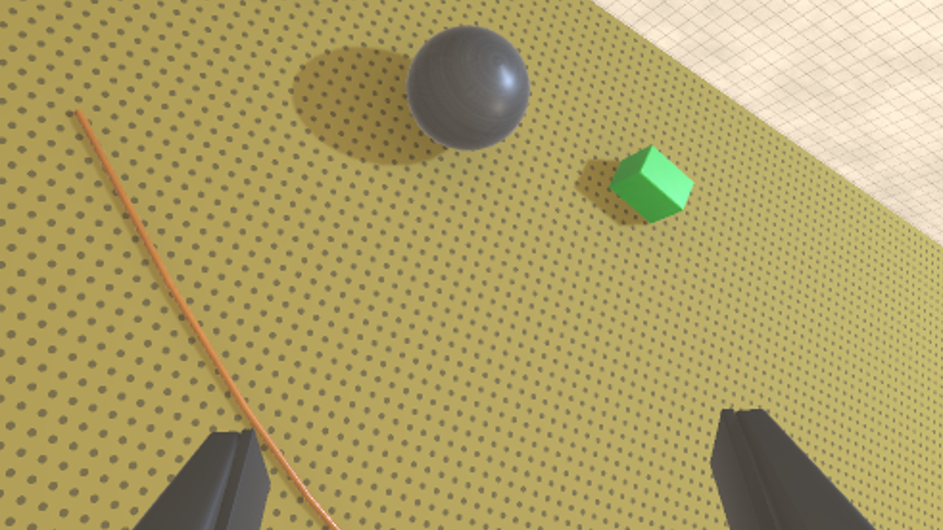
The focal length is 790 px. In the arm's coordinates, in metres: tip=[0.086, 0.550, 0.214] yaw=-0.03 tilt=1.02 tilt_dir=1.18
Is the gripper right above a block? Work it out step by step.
Block: at (652, 185)
Where the gripper would land, going straight down: (171, 469)
Error right in the picture ≈ 0.259 m
Error up in the picture ≈ 0.157 m
Picture right, in the arm's axes = (cos(yaw), sin(yaw)) = (cos(-0.03), sin(-0.03)) = (1.000, -0.030)
Picture up, in the arm's axes = (-sin(yaw), cos(yaw)) = (0.030, 1.000)
Move = error right · picture right + error up · picture up = 0.259 · (1.000, -0.030) + 0.157 · (0.030, 1.000) = (0.264, 0.149) m
Goal = tip + move = (0.086, 0.550) + (0.264, 0.149) = (0.350, 0.699) m
Length of the move = √(0.264² + 0.149²) = 0.303 m
Lined up (within 0.02 m)? 0.303 ≥ 0.02, so no
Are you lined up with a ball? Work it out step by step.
Ball: at (467, 87)
Where the gripper would land, going straight down: (171, 469)
Error right in the picture ≈ 0.116 m
Error up in the picture ≈ 0.178 m
Picture right, in the arm's axes = (cos(yaw), sin(yaw)) = (cos(-0.03), sin(-0.03)) = (1.000, -0.030)
Picture up, in the arm's axes = (-sin(yaw), cos(yaw)) = (0.030, 1.000)
Move = error right · picture right + error up · picture up = 0.116 · (1.000, -0.030) + 0.178 · (0.030, 1.000) = (0.121, 0.175) m
Goal = tip + move = (0.086, 0.550) + (0.121, 0.175) = (0.207, 0.725) m
Length of the move = √(0.121² + 0.175²) = 0.213 m
Lined up (within 0.02 m)? 0.213 ≥ 0.02, so no
